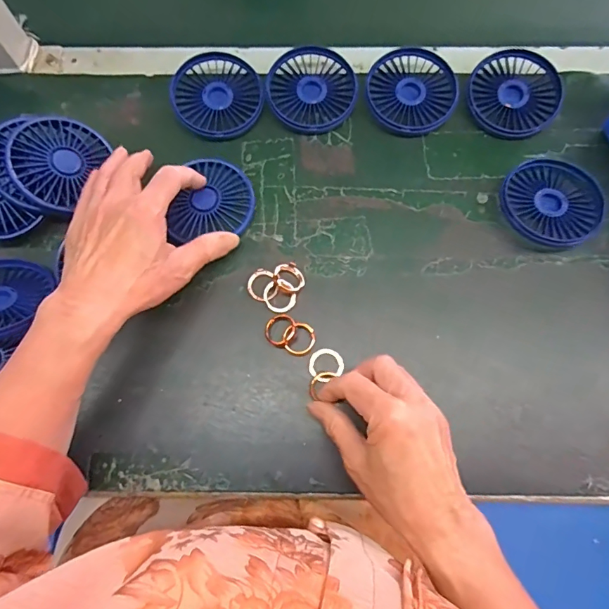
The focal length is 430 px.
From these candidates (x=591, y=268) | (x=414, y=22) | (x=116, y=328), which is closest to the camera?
(x=116, y=328)

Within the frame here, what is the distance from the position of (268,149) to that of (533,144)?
0.835 feet

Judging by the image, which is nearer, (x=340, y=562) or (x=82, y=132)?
(x=340, y=562)

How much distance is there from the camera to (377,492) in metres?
0.285

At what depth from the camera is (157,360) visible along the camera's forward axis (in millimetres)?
371

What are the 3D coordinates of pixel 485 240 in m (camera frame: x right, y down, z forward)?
(0.164, -0.058, 0.389)

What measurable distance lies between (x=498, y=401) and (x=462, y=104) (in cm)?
28.4

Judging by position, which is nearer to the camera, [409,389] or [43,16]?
[409,389]

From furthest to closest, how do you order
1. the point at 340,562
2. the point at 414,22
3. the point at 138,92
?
the point at 414,22 → the point at 138,92 → the point at 340,562

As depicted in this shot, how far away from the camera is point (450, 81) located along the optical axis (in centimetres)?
41.8

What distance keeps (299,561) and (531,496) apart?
0.215 m

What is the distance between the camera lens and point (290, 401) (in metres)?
0.358

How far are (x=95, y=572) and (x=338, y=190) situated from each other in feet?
1.102

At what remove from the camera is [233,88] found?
421 mm

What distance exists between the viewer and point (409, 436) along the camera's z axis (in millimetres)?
281

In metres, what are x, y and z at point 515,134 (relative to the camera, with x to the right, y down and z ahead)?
(0.201, -0.161, 0.408)

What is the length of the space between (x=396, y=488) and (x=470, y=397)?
0.118 m

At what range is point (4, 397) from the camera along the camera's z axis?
26.6 cm

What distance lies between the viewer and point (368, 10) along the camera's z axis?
0.742m

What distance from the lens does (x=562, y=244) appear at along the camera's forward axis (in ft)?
1.226

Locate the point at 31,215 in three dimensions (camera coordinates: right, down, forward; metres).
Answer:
(-0.238, -0.078, 0.375)

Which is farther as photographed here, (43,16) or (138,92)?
(43,16)

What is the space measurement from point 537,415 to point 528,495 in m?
0.063
